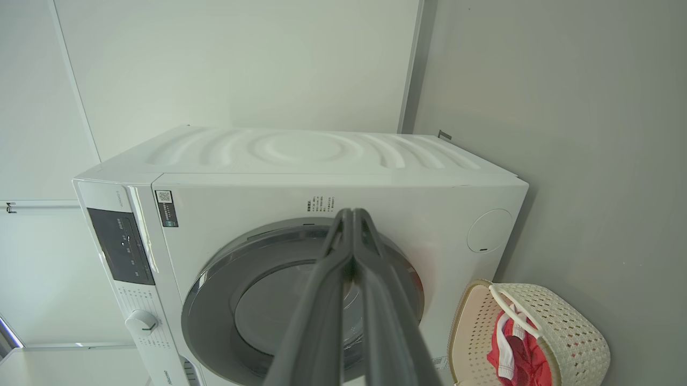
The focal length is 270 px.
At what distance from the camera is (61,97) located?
662 millimetres

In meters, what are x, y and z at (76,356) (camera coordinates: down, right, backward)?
(0.625, -1.007, -0.933)

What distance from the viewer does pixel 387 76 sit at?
31.47 inches

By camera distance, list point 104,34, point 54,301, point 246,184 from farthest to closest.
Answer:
point 54,301
point 104,34
point 246,184

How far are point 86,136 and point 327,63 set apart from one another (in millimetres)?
705

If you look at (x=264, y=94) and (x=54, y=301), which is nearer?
(x=264, y=94)

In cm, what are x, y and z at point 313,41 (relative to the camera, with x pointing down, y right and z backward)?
(-41.5, -7.9, -72.1)

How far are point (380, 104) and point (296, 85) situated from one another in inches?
10.47

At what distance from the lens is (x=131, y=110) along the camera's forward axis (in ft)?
2.251

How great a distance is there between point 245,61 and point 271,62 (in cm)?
6.8

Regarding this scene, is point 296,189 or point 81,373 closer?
point 296,189

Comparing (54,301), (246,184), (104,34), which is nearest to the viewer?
(246,184)

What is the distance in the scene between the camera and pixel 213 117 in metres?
0.733

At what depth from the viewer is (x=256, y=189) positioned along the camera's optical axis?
0.296 metres

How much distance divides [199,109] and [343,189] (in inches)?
23.43

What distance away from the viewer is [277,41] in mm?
692

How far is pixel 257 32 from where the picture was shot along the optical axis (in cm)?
67.5

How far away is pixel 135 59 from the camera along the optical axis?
0.640m

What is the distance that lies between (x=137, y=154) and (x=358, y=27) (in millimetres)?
645

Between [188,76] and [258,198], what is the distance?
0.572 meters

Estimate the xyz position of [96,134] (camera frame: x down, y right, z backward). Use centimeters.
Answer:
(-15.9, -68.1, -70.5)

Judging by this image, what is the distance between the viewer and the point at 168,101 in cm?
69.1

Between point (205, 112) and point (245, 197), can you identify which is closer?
point (245, 197)
